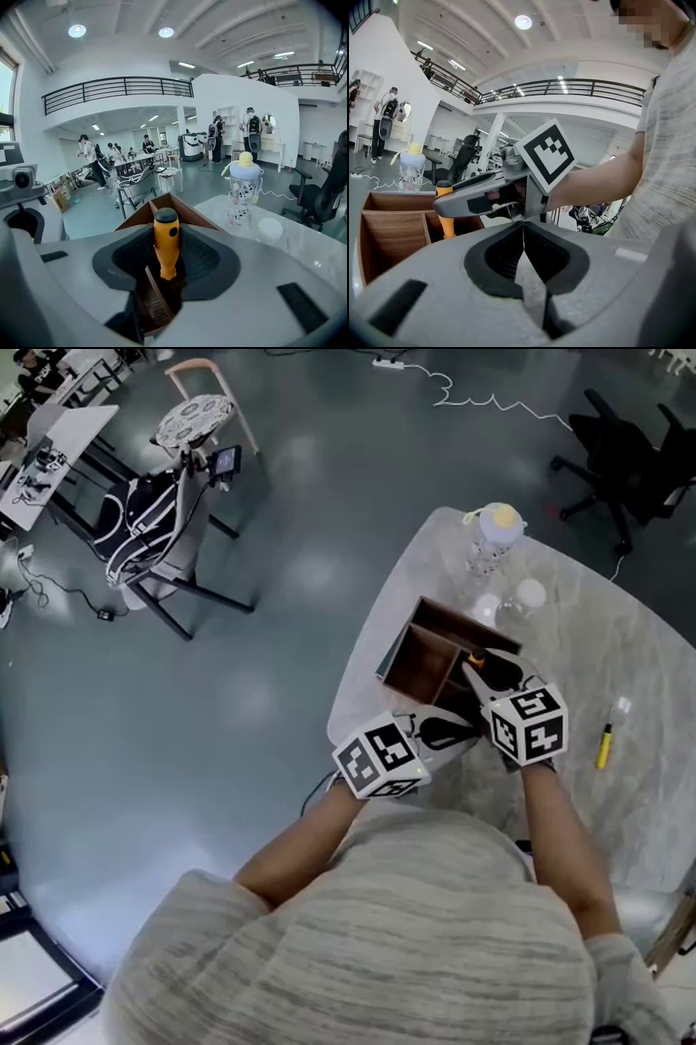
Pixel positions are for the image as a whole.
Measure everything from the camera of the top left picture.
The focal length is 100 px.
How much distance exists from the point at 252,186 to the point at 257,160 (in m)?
3.715

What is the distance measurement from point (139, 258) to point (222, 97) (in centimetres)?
458.0

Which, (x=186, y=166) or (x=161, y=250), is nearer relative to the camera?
(x=161, y=250)

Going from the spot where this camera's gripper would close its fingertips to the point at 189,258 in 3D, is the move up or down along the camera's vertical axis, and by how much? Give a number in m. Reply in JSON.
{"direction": "down", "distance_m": 0.030}

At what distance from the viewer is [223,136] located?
364.4cm

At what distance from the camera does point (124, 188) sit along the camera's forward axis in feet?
3.194

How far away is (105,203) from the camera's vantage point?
6.479 feet

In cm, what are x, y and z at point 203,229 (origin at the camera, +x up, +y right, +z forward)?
(-5.3, 2.9, 8.9)

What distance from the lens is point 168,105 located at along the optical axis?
12.200 feet

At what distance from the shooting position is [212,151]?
362.0 cm

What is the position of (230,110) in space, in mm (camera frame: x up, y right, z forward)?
(2217, 2027, 3085)

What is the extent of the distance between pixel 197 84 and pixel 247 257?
17.829ft

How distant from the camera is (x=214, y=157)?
11.371 feet

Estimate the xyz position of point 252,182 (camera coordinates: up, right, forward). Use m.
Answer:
(-0.023, 0.203, 0.229)

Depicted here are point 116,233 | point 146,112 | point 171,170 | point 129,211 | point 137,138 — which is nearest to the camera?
point 116,233

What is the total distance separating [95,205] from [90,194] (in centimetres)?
86.0

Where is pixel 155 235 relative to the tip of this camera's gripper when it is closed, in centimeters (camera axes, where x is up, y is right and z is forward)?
(-1.2, -0.6, -0.7)

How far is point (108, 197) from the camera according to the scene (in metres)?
2.181

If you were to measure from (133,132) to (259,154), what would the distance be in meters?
5.434

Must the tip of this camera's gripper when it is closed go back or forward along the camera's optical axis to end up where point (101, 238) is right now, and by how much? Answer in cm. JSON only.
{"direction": "back", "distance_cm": 4.6}

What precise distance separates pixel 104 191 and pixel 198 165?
10.138 feet

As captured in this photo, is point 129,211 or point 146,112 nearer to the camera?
point 129,211

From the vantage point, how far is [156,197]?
0.223 metres

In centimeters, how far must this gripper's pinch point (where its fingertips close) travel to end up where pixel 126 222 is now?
13.4

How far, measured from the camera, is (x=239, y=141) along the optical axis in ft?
10.448

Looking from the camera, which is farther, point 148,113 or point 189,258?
point 148,113

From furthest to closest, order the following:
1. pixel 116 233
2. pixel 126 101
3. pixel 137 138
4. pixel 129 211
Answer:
pixel 137 138 > pixel 126 101 > pixel 129 211 > pixel 116 233
